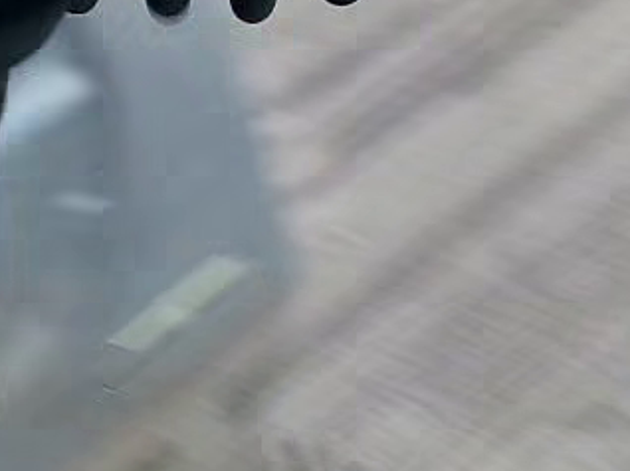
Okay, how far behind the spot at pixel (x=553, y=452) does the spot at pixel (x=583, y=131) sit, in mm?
91 mm.
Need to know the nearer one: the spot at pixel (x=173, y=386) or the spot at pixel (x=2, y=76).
The spot at pixel (x=2, y=76).
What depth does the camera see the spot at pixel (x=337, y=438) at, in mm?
501 mm.
